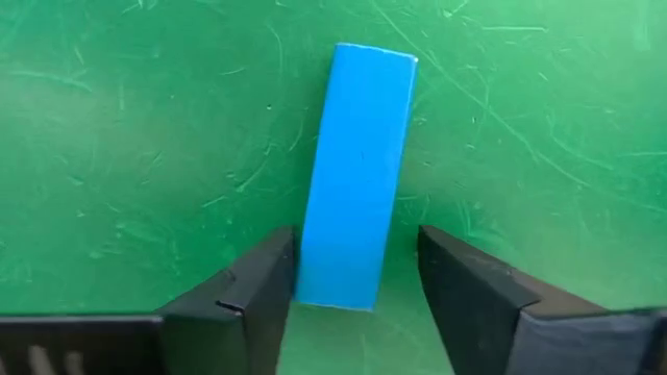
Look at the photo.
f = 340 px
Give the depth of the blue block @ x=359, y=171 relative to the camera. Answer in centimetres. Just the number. 9.6
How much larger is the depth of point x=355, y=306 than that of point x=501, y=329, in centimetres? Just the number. 3.5
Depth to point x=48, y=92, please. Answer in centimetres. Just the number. 11.1
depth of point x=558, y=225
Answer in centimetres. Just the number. 11.8
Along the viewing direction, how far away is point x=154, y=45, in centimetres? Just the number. 11.1
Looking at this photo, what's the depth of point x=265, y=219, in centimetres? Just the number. 11.4
